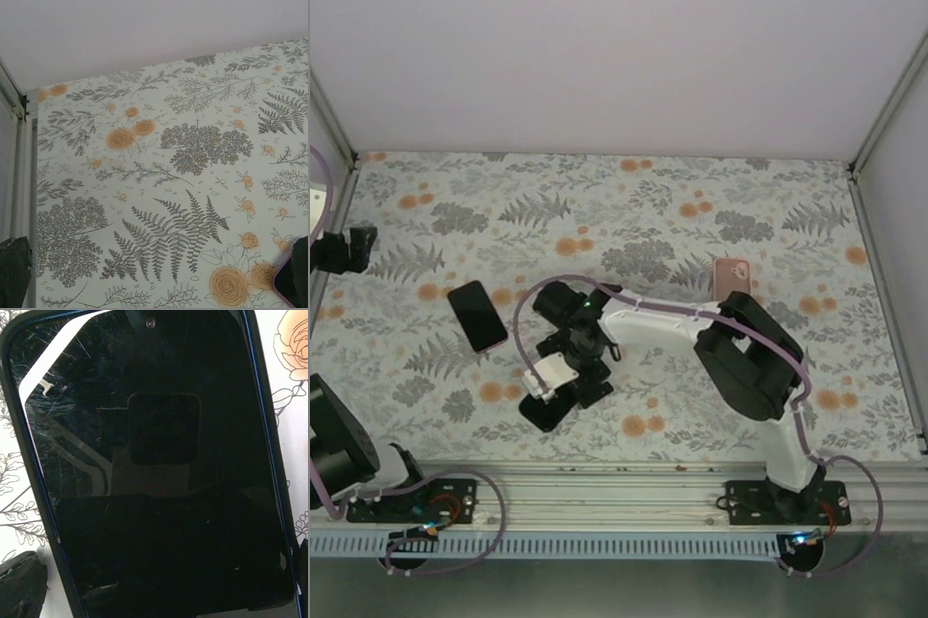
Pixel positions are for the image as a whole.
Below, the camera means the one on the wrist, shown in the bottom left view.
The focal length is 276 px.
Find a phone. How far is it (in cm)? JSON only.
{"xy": [155, 470], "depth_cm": 9.2}
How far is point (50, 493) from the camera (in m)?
0.092
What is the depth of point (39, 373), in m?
0.086
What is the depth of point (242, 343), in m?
0.089
